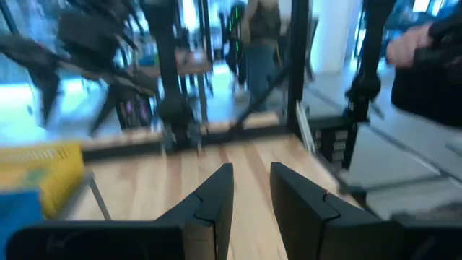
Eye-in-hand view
Relative to the gripper, where exactly is the yellow basket at pixel <50, 175>: left/right, above/below, ahead/behind? Measure in metres. Leave out the unit. Count right and down and forward as positive. -> -0.236, 0.093, 0.154
